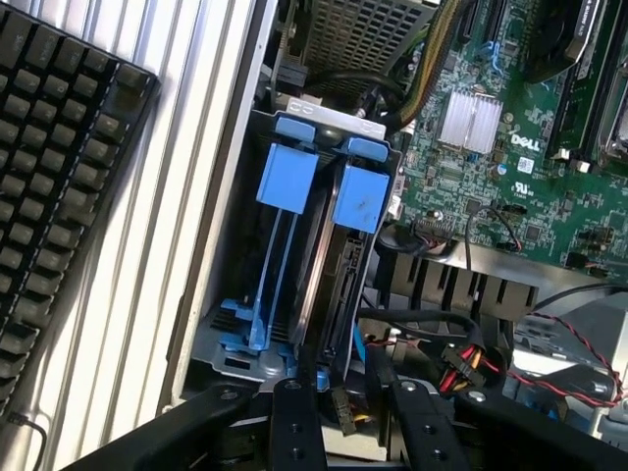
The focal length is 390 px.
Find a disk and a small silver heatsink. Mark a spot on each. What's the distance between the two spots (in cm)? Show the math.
Disk: pixel (338, 293), depth: about 18.0 cm
Small silver heatsink: pixel (471, 122), depth: about 30.6 cm
Gap across the image: about 16.5 cm
Depth gap = 30.6 - 18.0 = 12.6 cm
Distance = sqrt(gap across the image^2 + depth gap^2) = sqrt(16.5^2 + 12.6^2) = 20.8 cm
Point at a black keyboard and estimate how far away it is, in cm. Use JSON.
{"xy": [59, 166], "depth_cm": 27.4}
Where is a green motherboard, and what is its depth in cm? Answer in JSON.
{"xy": [509, 148], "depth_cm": 32.1}
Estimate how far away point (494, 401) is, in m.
0.097
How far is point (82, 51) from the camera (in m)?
0.272
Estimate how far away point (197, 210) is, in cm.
32.0
